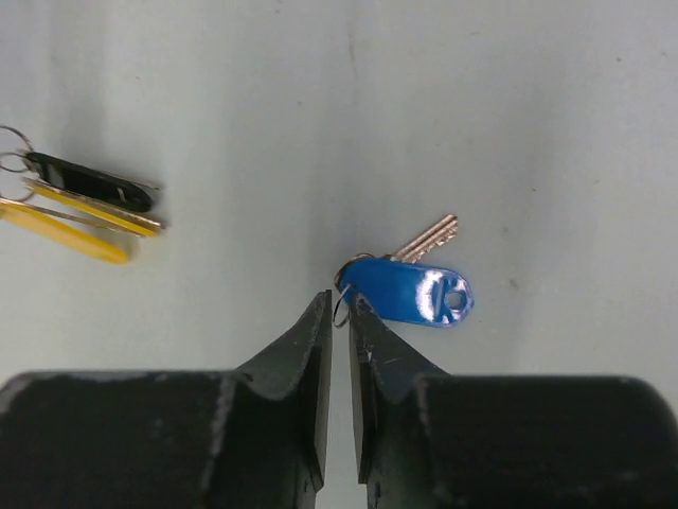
[request] How far ahead, along the approach direction, is the bare silver key blade at (439, 233) from the gripper fingers?
[reply] Roughly 0.027 m ahead of the tips.
[request] does the gripper need to shift right to line up with the blue key
(Y/N)
[reply] Y
[request] Relative to my fingertips, how far to the side is the bare silver key blade at (439, 233)?
[reply] 0.038 m right, roughly.
